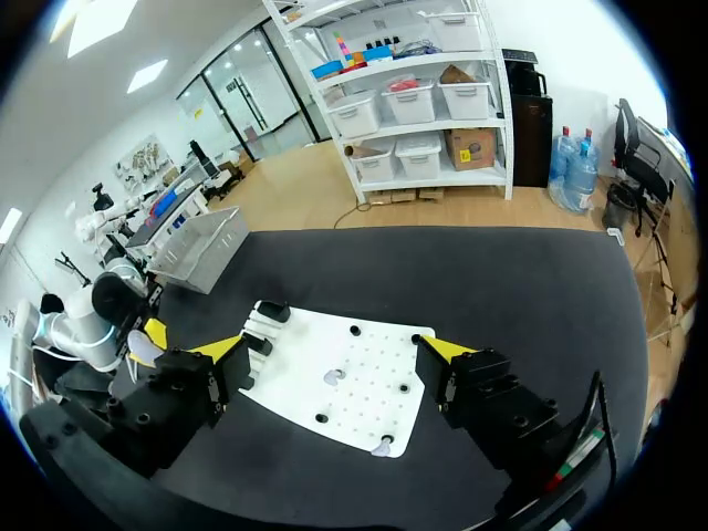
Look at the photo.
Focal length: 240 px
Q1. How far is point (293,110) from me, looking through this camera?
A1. About 3232 millimeters.

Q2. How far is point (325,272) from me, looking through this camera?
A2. About 396 millimeters.

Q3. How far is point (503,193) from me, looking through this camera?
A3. About 1355 millimeters.

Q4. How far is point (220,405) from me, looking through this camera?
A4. About 70 millimeters.

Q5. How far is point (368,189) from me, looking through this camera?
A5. About 1726 millimeters.

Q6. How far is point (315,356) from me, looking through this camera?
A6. About 288 millimeters.

